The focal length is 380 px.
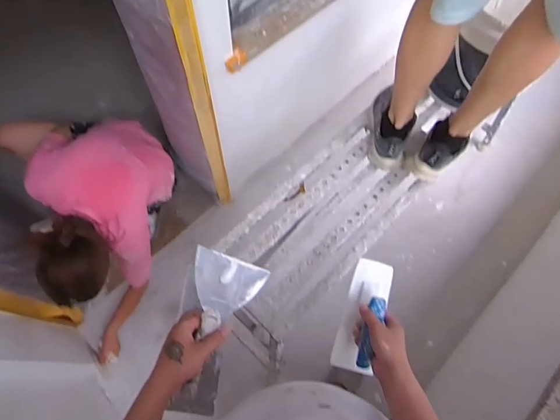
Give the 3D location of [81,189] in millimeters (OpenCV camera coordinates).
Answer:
(-574, -60, 1102)

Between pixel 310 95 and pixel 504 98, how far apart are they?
1.093 m

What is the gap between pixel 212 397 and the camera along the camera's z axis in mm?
670

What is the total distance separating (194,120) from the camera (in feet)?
3.828

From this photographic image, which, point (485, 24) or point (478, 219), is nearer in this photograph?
point (485, 24)

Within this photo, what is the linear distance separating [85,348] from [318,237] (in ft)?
3.288

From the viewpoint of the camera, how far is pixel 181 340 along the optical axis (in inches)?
22.31

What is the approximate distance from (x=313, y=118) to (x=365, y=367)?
1.396 meters

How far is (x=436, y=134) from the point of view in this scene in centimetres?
96.6

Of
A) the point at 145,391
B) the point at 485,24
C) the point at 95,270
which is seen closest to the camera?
the point at 145,391

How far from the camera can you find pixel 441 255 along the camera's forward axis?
1753mm

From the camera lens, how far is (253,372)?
179.5cm

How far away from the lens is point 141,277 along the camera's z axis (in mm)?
1397

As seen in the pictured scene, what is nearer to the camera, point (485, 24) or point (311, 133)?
point (485, 24)

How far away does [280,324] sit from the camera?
919 mm

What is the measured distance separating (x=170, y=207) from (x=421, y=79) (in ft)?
3.941

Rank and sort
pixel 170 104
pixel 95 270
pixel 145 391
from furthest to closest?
pixel 170 104 > pixel 95 270 > pixel 145 391

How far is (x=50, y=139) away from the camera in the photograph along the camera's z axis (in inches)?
47.44

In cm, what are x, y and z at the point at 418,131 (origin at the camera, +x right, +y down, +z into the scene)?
(42.3, -24.2, 117.0)

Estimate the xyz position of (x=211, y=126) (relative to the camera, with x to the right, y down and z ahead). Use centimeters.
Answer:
(-22.3, -27.1, 123.7)

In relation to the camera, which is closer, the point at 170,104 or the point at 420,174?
the point at 420,174

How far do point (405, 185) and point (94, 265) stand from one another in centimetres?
90.6

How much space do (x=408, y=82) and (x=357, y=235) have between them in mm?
401
